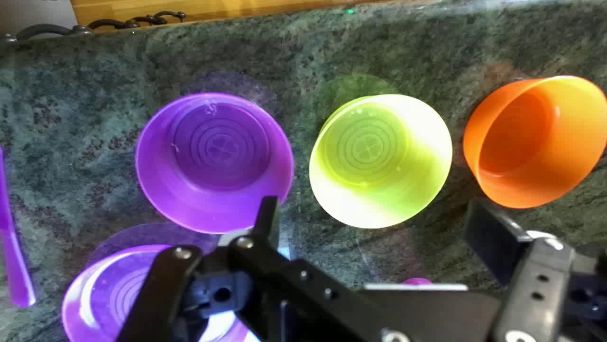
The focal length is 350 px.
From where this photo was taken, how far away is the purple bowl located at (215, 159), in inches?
Estimated at 12 inches.

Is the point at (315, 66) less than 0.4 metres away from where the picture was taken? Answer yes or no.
yes

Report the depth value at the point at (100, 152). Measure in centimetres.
It's roughly 30 centimetres from the lens.

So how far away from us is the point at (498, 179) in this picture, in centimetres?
The camera is 35 centimetres from the point at (498, 179).

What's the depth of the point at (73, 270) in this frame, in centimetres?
It's about 35 centimetres away.

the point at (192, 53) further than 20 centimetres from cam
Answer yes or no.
yes

